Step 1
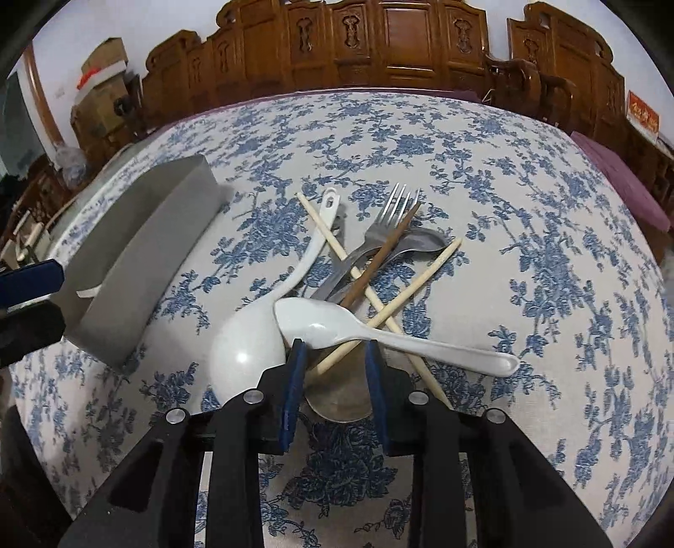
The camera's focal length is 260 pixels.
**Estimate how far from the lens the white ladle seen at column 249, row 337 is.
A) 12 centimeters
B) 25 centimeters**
A) 12 centimeters

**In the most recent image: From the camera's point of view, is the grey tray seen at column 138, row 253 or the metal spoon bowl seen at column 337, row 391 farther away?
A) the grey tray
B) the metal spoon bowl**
A) the grey tray

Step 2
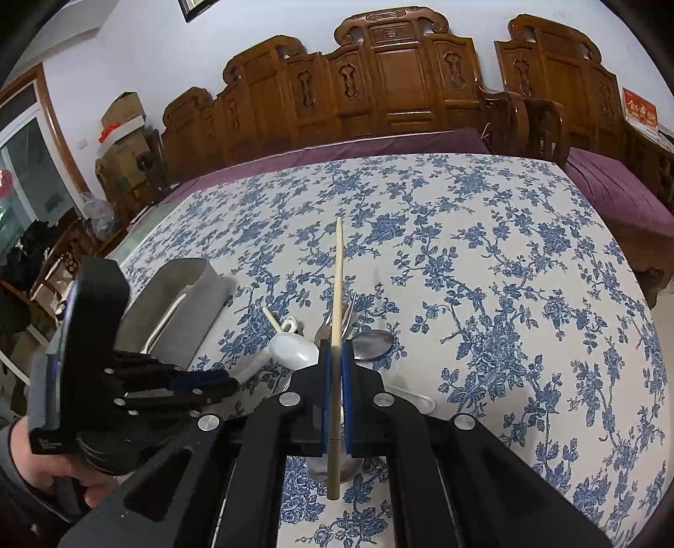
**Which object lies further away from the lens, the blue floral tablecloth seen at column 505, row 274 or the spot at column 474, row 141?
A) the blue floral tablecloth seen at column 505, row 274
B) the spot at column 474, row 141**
B) the spot at column 474, row 141

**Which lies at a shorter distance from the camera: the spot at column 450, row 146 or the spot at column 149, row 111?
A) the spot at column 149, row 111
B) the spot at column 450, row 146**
B) the spot at column 450, row 146

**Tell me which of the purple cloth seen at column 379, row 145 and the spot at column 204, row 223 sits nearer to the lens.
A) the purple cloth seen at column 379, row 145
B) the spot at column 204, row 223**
B) the spot at column 204, row 223

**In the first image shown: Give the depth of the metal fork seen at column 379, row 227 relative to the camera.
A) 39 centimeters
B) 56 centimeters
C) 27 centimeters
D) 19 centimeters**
D) 19 centimeters

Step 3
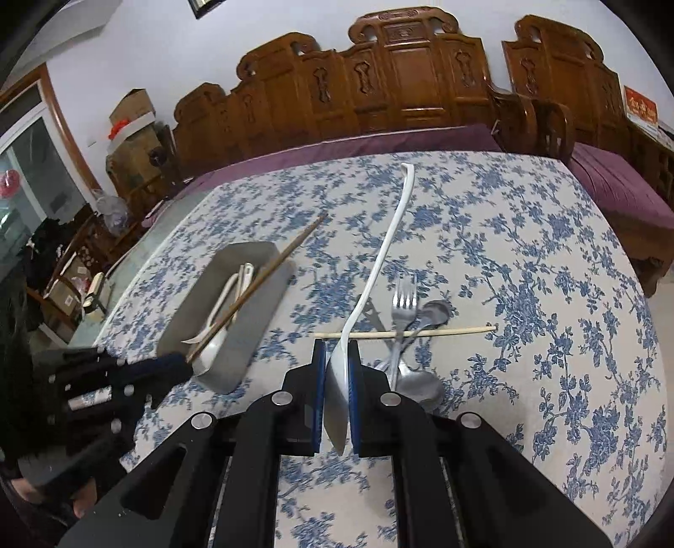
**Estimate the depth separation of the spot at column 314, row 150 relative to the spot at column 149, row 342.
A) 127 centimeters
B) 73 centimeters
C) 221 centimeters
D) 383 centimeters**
B) 73 centimeters

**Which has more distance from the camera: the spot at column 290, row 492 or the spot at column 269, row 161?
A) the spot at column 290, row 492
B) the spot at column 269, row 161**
B) the spot at column 269, row 161

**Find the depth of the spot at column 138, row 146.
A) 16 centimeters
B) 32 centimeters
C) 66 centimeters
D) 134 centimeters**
D) 134 centimeters

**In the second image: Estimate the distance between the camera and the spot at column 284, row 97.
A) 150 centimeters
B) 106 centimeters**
B) 106 centimeters

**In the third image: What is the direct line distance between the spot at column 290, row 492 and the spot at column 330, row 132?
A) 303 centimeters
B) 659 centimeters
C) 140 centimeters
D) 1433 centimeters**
C) 140 centimeters

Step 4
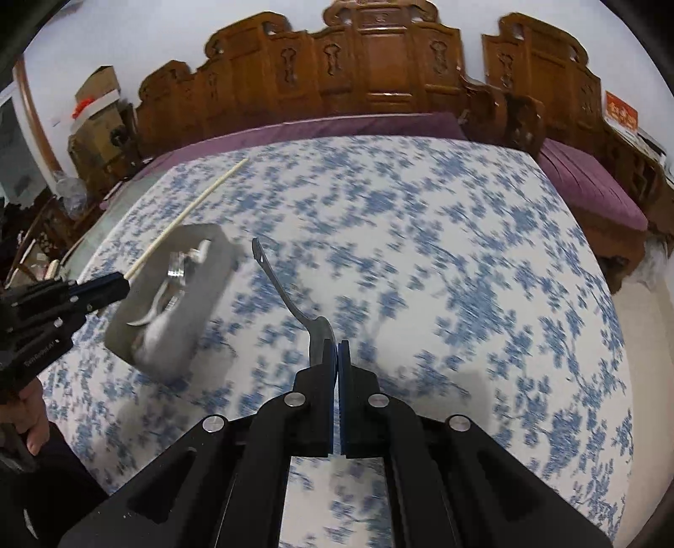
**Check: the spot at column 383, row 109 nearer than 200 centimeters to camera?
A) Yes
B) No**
A) Yes

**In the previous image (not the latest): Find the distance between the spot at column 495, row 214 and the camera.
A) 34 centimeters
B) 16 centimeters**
A) 34 centimeters

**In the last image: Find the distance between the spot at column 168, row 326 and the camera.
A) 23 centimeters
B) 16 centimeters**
A) 23 centimeters

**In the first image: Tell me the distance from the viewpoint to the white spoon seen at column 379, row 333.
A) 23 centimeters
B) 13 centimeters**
B) 13 centimeters

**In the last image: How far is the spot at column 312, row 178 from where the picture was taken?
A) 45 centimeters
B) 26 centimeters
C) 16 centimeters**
A) 45 centimeters

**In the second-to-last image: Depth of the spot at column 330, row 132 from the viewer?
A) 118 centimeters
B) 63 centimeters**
A) 118 centimeters

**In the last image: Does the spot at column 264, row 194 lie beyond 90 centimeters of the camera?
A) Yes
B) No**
B) No

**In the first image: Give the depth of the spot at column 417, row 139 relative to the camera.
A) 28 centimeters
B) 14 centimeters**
A) 28 centimeters

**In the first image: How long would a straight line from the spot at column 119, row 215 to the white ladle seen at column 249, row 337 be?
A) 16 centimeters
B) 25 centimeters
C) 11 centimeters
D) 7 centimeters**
B) 25 centimeters

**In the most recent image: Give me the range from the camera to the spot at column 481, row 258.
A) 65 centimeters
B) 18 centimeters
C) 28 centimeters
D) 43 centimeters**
C) 28 centimeters

